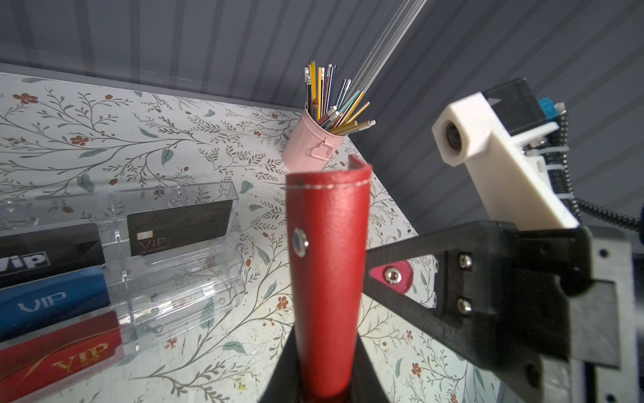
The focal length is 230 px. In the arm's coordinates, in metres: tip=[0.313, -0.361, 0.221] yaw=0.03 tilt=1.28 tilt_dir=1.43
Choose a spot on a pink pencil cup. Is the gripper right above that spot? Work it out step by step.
Pink pencil cup: at (313, 148)
Going straight down, the gripper lands at: (215, 394)
Offset right in the image: about 0.056 m
Offset up in the image: about 0.320 m
Image right, in the arm's axes = (cos(yaw), sin(yaw)) = (cos(0.03), sin(0.03)) = (1.000, 0.030)
Image up, in the arm's axes = (-sin(yaw), cos(yaw)) = (-0.030, 1.000)
Move = offset right * image right + offset up * image up = 0.056 * (1.000, 0.030) + 0.320 * (-0.030, 1.000) = (0.046, 0.322) m
New position = tip + move = (0.313, -0.361) + (0.046, 0.322) = (0.359, -0.039) m
Length of the move = sqrt(0.046^2 + 0.322^2) = 0.325 m
Lined up (within 0.02 m)? 0.325 >= 0.02, so no
